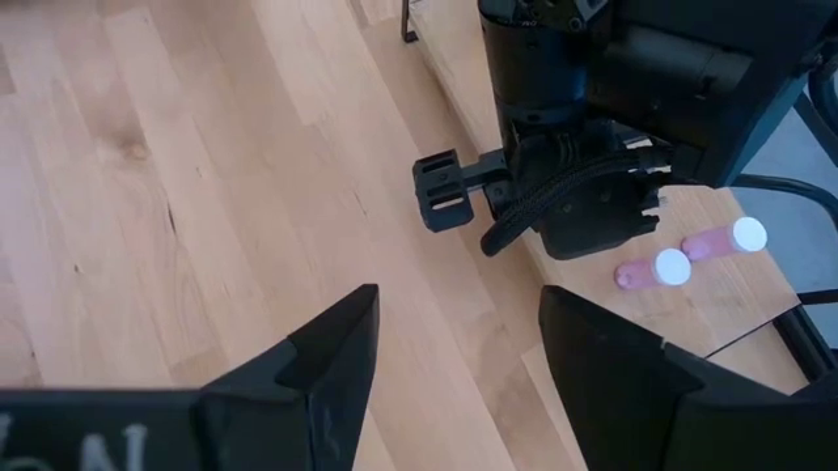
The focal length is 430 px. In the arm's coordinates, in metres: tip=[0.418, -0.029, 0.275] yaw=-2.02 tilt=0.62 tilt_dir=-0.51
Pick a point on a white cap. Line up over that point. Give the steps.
White cap: at (671, 263)
Spot straight below the gripper: (416, 330)
Error right in the image ≈ 0.177 m
Error up in the image ≈ 0.044 m
Image right, in the arm's axes = (cos(yaw), sin(yaw)) = (cos(-2.02), sin(-2.02)) = (-0.434, -0.901)
Image up, in the arm's axes = (-sin(yaw), cos(yaw)) = (0.901, -0.434)
Move = error right × image right + error up × image up = 0.177 × (-0.434, -0.901) + 0.044 × (0.901, -0.434) = (-0.037, -0.179) m
Goal = tip + move = (0.418, -0.029) + (-0.037, -0.179) = (0.381, -0.208) m
Length of the move = √((-0.037)² + (-0.179)²) = 0.183 m
Lined up to begin with (within 0.02 m)? 0.183 ≥ 0.02, so no
